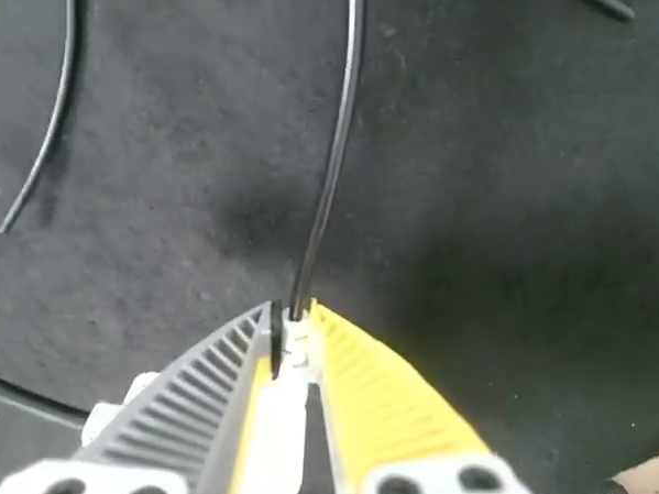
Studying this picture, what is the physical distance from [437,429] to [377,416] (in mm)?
12

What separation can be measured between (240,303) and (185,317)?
0.076 feet

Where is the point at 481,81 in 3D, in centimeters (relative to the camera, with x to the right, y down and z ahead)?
(4.8, -5.2, 15.9)

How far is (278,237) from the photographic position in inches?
7.14

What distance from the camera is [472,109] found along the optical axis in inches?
6.40

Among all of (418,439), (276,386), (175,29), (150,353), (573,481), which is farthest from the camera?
(573,481)

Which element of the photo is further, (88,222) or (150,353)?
(150,353)

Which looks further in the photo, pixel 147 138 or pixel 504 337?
pixel 504 337

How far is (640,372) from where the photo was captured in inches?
8.38

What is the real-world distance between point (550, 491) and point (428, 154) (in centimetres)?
18.0

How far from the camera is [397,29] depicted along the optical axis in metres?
0.15

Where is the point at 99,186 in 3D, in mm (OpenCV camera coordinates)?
(-80, -21, 171)

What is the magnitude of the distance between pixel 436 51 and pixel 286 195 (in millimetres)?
66

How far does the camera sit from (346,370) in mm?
110

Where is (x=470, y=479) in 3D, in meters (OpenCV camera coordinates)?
(0.021, 0.035, 0.078)

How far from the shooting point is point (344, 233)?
18.1 centimetres

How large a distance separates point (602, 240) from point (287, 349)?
0.13 metres

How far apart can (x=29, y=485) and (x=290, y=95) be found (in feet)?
0.41

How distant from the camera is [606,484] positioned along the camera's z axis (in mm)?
243

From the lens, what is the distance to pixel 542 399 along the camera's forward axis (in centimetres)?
21.8

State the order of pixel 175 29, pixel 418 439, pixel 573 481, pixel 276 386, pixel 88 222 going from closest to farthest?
pixel 418 439
pixel 276 386
pixel 175 29
pixel 88 222
pixel 573 481

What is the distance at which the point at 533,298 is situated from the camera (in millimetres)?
195

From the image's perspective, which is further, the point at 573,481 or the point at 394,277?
the point at 573,481
